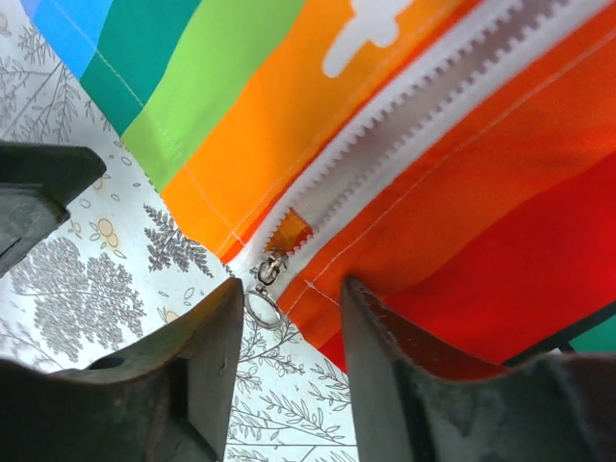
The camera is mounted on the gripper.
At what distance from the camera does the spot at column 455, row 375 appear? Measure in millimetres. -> around 66 millimetres
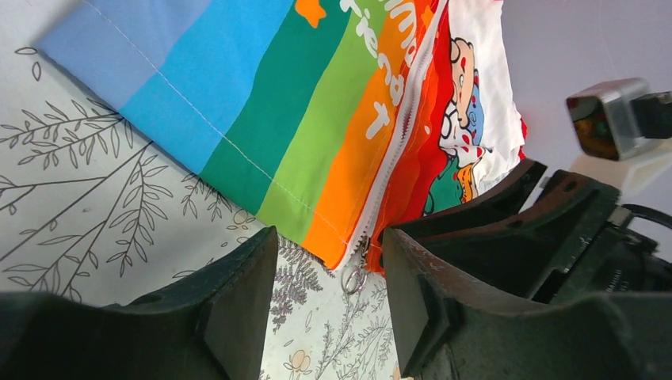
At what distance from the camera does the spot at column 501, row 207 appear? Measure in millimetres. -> around 228 millimetres
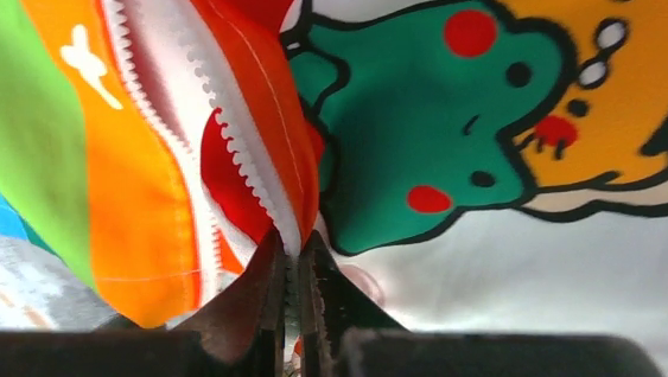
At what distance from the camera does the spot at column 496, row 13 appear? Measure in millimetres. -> around 109 millimetres
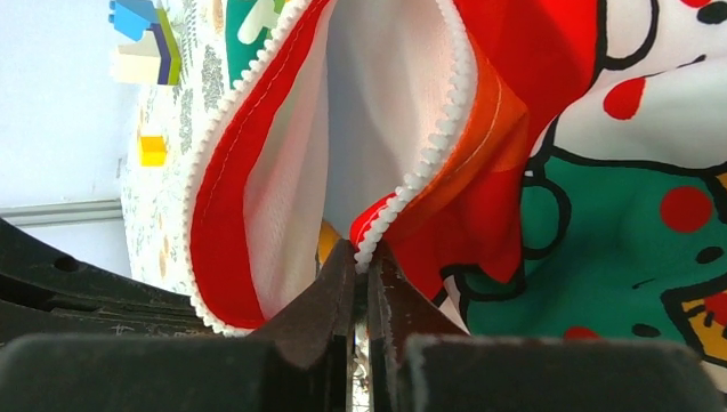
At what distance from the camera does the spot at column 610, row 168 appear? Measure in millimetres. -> around 113 millimetres
